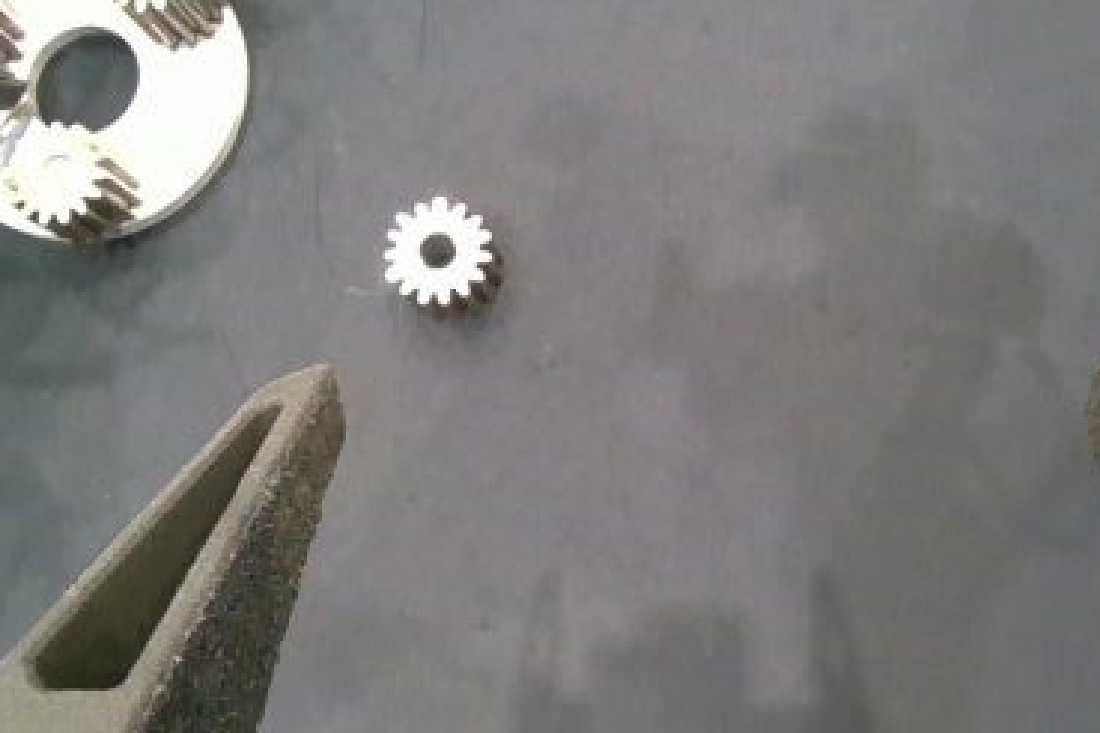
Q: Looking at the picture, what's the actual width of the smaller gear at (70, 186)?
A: roughly 5.6 cm
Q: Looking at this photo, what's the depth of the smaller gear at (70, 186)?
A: roughly 38.4 cm
